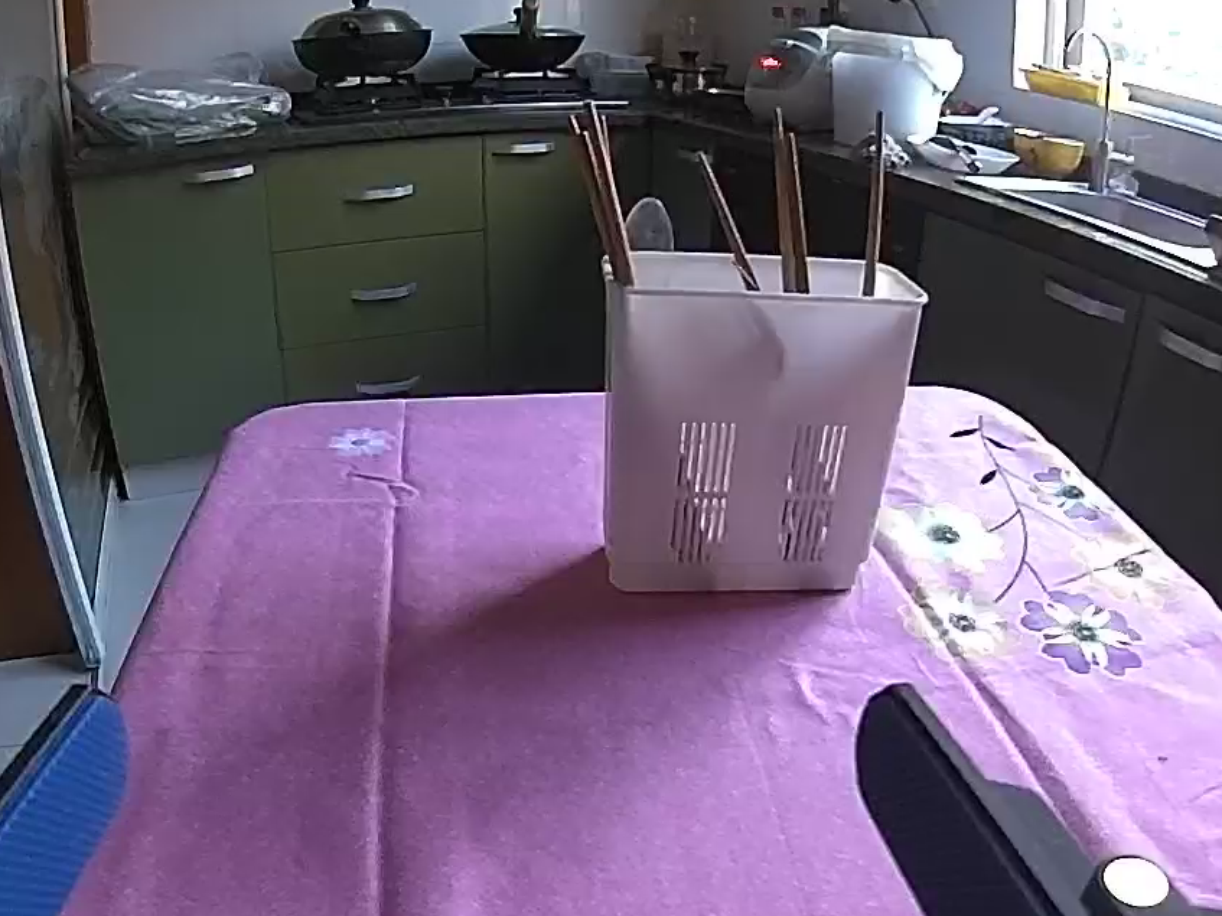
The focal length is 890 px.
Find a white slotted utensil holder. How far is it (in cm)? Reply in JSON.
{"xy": [763, 429], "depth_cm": 38.6}
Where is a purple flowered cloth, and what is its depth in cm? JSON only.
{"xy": [587, 804], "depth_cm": 31.6}
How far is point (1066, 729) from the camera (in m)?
0.323
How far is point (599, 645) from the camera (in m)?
0.401
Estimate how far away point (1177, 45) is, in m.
1.183
